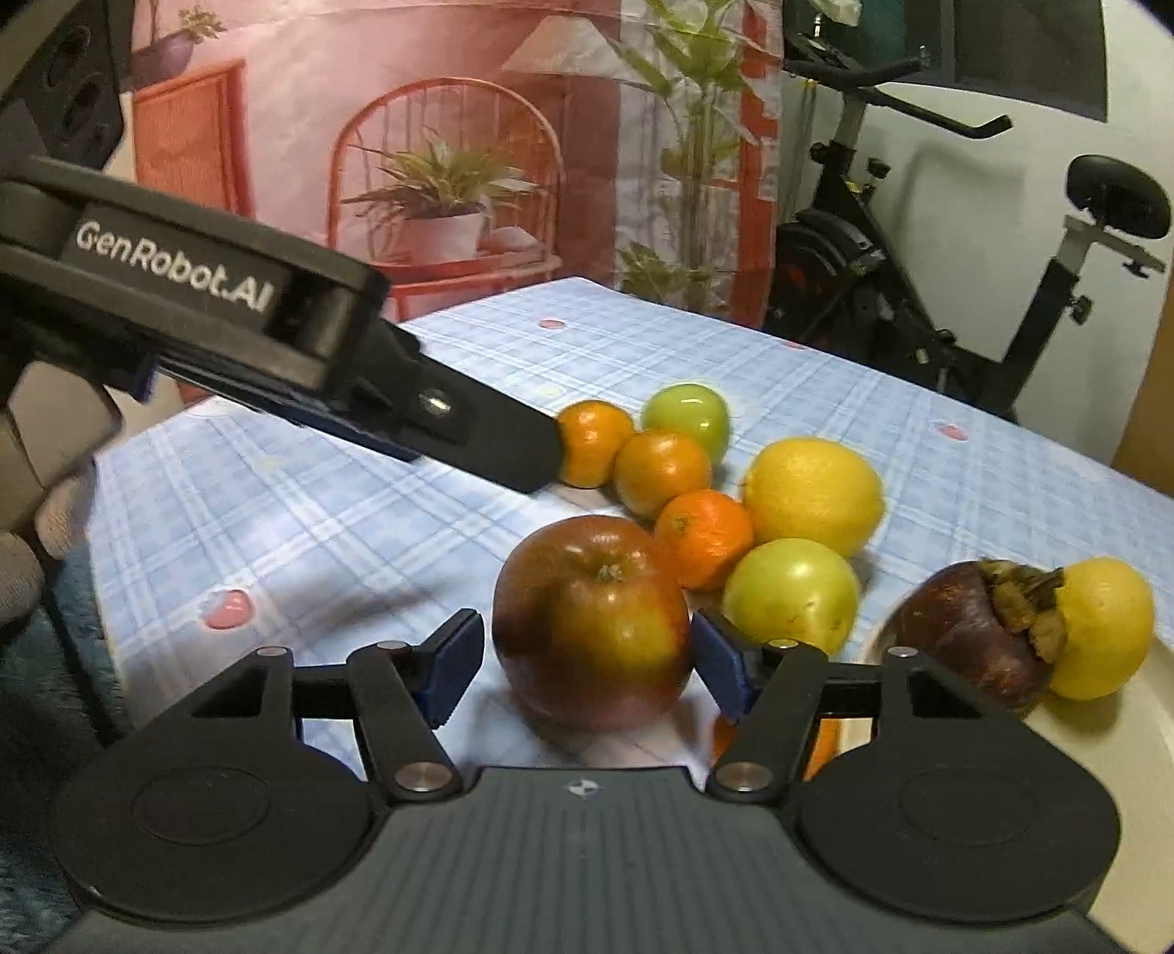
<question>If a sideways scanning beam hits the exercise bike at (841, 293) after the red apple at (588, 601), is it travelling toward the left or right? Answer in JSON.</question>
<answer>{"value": "right"}</answer>
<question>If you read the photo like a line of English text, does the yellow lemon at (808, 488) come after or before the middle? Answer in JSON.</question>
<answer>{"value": "after"}</answer>
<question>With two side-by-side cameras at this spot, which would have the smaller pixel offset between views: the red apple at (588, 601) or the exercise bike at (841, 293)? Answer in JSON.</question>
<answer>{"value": "the exercise bike"}</answer>
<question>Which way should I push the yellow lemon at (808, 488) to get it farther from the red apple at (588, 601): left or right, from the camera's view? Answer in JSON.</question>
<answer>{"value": "right"}</answer>
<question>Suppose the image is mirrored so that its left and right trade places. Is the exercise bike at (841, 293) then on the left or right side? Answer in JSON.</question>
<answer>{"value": "left"}</answer>
